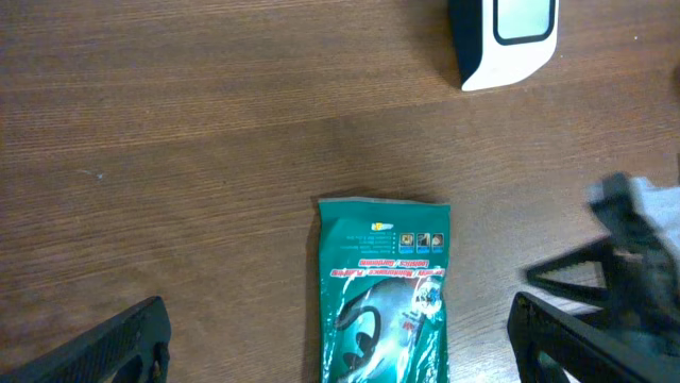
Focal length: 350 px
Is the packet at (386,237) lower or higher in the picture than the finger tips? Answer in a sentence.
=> The packet at (386,237) is higher in the picture.
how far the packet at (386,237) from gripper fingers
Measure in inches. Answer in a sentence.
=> Distance from the claw tips to the packet at (386,237) is estimated at 9.8 inches.
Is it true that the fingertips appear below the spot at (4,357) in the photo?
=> No.
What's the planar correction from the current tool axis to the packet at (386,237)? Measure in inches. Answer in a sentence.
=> Aligning the claw with the packet at (386,237) in the end effector's frame takes 1.7 inches to the right and 4.7 inches down.
